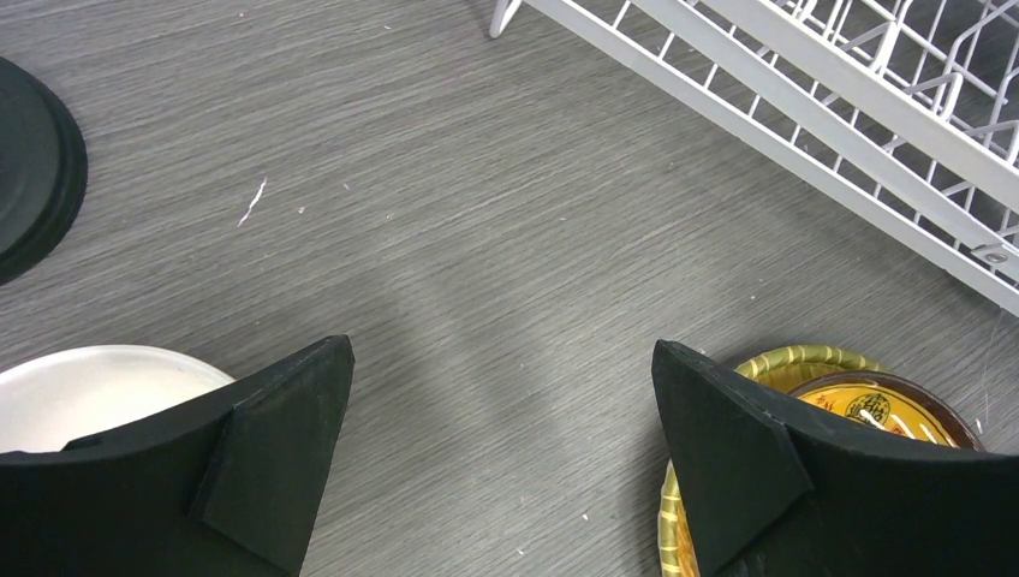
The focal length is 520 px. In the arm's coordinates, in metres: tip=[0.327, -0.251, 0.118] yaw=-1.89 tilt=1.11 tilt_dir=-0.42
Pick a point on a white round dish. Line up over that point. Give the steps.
White round dish: at (79, 391)
Where the gripper would land: (457, 376)
Error right in the picture ≈ -0.131 m
Error up in the picture ≈ -0.011 m
Picture right, in the arm's axes = (cos(yaw), sin(yaw)) = (cos(-1.89), sin(-1.89)) = (-0.314, -0.949)
Picture up, in the arm's axes = (-sin(yaw), cos(yaw)) = (0.949, -0.314)
Move = error right × picture right + error up × picture up = -0.131 × (-0.314, -0.949) + (-0.011) × (0.949, -0.314) = (0.031, 0.128) m
Target = tip + move = (0.327, -0.251) + (0.031, 0.128) = (0.358, -0.123) m
Length of the move = √(0.031² + 0.128²) = 0.132 m
Already lined up (within 0.02 m)? 0.132 ≥ 0.02, so no
